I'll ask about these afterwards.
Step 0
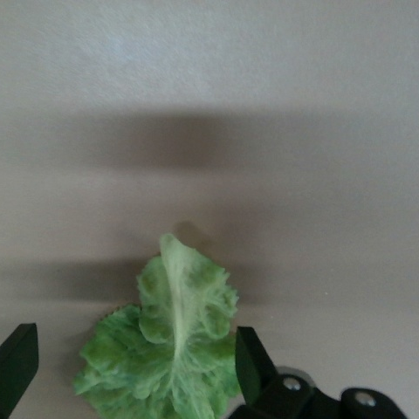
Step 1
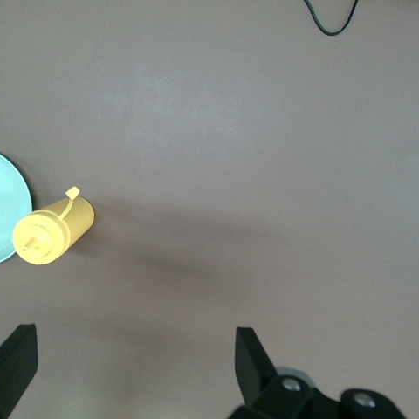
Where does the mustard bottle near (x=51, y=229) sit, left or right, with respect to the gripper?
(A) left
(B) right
(A) left
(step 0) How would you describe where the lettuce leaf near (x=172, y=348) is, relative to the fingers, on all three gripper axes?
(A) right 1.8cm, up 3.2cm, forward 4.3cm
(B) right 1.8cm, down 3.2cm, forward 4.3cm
(B) right 1.8cm, down 3.2cm, forward 4.3cm
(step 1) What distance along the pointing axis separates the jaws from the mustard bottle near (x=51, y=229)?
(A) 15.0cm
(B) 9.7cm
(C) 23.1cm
(C) 23.1cm
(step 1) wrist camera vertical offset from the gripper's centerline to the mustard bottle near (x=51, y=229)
up 1.2cm
